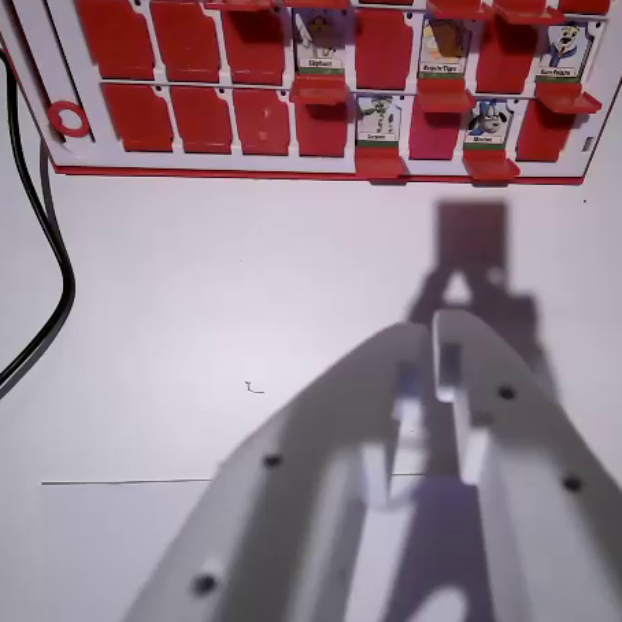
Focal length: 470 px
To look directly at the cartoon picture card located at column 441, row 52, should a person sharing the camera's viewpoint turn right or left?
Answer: right
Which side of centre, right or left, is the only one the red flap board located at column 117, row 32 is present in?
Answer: left
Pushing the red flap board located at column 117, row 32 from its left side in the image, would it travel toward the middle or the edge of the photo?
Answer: the middle
